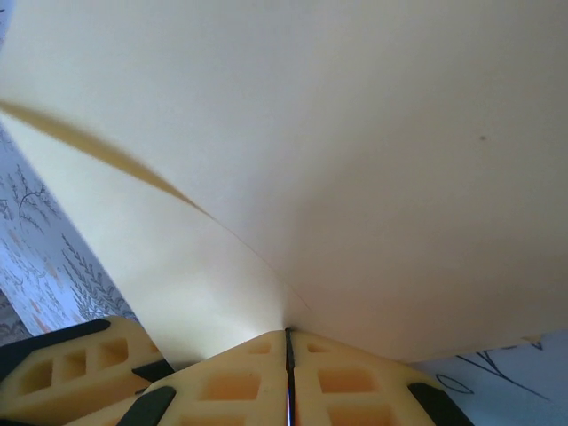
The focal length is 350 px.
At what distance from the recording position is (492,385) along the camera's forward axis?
0.06m

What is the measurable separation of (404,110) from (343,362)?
5.0cm

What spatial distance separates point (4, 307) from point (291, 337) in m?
0.67

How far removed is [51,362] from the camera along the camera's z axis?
117 mm

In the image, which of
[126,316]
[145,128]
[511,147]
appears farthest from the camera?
[126,316]

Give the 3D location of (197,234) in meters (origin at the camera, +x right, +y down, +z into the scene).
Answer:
(-0.024, 0.006, 0.093)

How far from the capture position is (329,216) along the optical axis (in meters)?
0.07

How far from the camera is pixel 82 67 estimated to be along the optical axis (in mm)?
88

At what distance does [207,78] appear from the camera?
6.9 cm

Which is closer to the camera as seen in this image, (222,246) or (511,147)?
(511,147)

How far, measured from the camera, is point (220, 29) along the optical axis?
62mm

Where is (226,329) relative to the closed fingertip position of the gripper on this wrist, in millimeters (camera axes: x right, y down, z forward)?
(-19, 0, 12)

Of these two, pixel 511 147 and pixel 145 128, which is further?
pixel 145 128

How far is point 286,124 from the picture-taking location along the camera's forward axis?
2.48 inches

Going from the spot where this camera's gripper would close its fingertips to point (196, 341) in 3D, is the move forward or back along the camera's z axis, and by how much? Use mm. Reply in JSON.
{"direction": "forward", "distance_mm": 19}

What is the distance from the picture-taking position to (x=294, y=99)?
60mm

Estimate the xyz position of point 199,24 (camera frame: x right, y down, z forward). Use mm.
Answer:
(-16, -35, 64)

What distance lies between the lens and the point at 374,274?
66 mm

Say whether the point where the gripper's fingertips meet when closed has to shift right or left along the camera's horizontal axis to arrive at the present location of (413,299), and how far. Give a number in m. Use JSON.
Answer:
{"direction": "right", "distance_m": 0.022}

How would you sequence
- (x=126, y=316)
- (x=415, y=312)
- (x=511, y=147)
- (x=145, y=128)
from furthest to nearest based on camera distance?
1. (x=126, y=316)
2. (x=145, y=128)
3. (x=415, y=312)
4. (x=511, y=147)

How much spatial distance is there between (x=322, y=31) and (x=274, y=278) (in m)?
0.06

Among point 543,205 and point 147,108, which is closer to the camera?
point 543,205

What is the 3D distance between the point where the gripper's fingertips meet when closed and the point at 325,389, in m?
0.02

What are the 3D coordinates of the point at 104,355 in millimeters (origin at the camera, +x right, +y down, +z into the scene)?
(-64, 50, 120)

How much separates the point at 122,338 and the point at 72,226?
0.07 meters

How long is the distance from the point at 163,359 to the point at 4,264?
1.120ft
